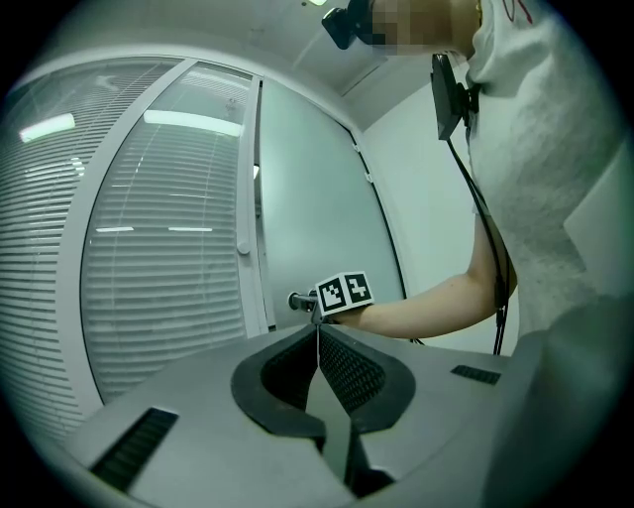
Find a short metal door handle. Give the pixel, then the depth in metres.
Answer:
(298, 301), 0.360 metres

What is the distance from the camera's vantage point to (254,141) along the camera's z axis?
1.519 ft

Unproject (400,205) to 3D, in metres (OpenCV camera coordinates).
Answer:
(0.652, -0.364, 1.045)

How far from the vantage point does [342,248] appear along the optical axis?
61.4 cm

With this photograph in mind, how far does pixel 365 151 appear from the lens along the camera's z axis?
1128 millimetres

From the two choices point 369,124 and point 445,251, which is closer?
point 445,251

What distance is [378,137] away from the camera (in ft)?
3.893

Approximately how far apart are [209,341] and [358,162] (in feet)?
4.226

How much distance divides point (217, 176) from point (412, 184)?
123.5 cm

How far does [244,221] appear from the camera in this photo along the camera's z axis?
0.379 meters

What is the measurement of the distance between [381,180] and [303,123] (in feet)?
2.502

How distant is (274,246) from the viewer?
0.430 m

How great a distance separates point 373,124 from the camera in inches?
48.34

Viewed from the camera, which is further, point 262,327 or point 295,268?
point 295,268

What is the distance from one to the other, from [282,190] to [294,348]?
0.524 metres

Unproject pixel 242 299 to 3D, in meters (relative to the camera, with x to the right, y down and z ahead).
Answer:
(-0.177, 0.111, 0.325)

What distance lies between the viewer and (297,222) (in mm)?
508

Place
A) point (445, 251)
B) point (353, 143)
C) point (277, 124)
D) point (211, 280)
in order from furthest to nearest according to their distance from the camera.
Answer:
point (353, 143), point (445, 251), point (277, 124), point (211, 280)
